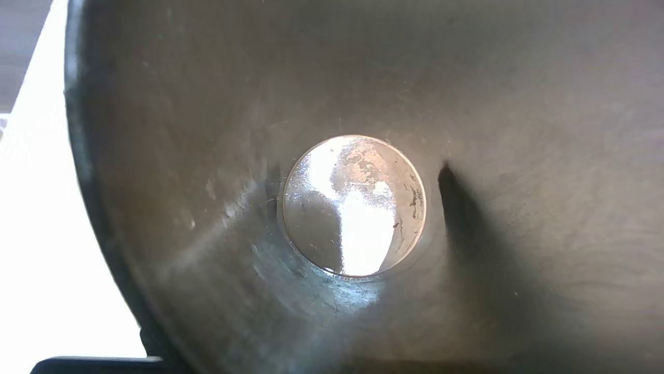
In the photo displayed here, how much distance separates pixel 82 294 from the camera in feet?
0.569

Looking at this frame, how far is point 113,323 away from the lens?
0.565 feet

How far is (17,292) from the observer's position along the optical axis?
6.29 inches

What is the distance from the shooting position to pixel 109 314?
0.571 ft

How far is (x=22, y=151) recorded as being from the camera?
0.187m

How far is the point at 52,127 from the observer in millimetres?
193

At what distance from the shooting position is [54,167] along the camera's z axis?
0.181 metres

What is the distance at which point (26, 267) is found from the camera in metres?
0.163

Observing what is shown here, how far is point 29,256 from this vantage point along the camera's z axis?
0.539 feet
